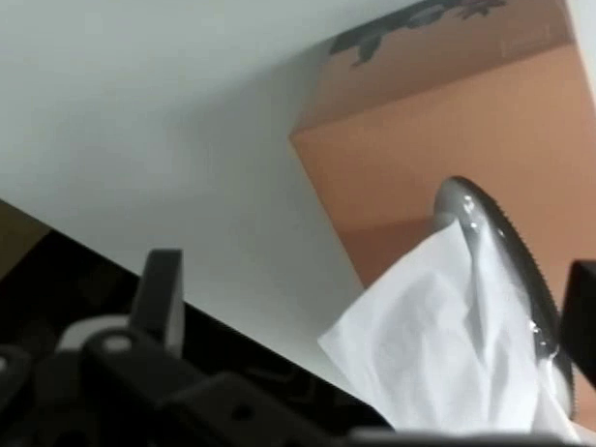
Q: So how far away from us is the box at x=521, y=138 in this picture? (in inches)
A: About 10.7 inches
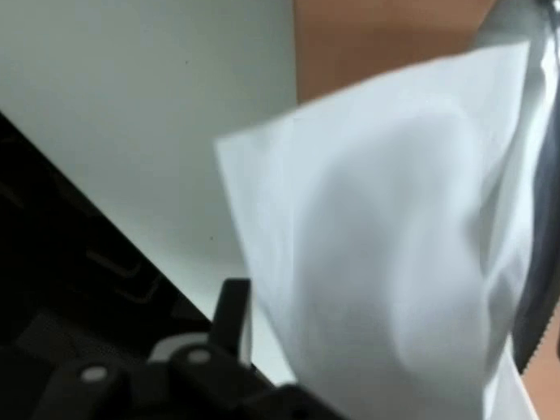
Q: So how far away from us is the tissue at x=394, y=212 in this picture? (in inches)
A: About 4.8 inches
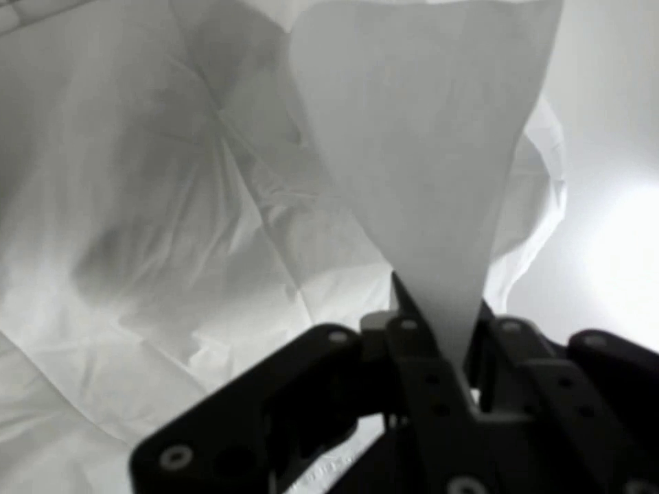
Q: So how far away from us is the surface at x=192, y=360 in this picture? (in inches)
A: About 9.3 inches
